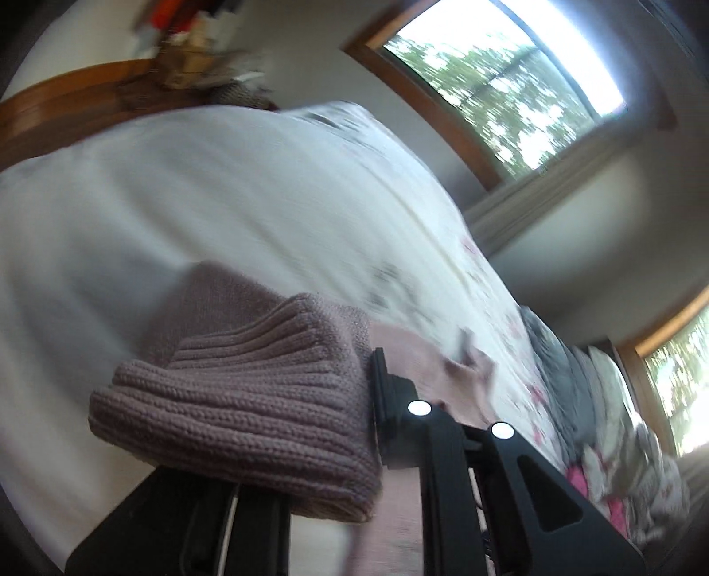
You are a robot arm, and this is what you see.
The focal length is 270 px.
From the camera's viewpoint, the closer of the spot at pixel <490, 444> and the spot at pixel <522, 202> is the spot at pixel <490, 444>.
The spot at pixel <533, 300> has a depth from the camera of 6.2 ft.
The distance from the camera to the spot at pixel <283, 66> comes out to 4.5 ft.
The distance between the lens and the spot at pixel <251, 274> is 0.8 ft.
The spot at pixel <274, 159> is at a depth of 1.1 ft.
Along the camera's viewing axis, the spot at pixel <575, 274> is 5.4 ft out.
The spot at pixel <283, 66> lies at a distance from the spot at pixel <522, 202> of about 6.1 ft.
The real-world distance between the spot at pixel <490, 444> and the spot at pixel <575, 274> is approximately 7.6 ft.
